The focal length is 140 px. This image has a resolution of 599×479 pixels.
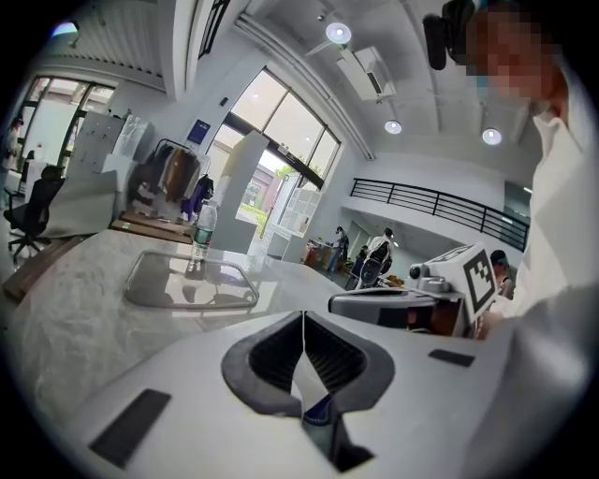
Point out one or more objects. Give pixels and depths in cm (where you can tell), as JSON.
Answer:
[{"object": "tray", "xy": [192, 280], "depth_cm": 34.3}, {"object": "plate", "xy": [167, 284]}]

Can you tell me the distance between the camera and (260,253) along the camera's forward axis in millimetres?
3229

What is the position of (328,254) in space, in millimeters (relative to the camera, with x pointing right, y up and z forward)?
(933, -518, 4852)

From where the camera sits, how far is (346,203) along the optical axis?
498.7 centimetres

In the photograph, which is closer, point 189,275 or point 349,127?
point 189,275

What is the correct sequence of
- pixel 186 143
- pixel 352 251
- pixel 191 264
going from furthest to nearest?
pixel 352 251 > pixel 186 143 > pixel 191 264

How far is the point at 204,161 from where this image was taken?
206.0 centimetres

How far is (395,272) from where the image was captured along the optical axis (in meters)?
6.006

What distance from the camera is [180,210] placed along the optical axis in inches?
82.40

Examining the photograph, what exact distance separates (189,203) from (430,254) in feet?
27.572

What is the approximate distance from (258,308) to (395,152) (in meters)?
6.306

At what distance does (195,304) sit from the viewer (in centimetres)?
27.1

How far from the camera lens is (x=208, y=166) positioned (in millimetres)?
2174

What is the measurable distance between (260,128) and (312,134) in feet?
5.631

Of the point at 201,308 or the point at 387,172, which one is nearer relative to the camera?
the point at 201,308

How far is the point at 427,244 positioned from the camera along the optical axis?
451.1 cm

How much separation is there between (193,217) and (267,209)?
2.232 meters

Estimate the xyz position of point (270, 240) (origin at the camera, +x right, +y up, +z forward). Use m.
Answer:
(-0.731, -0.039, 3.231)
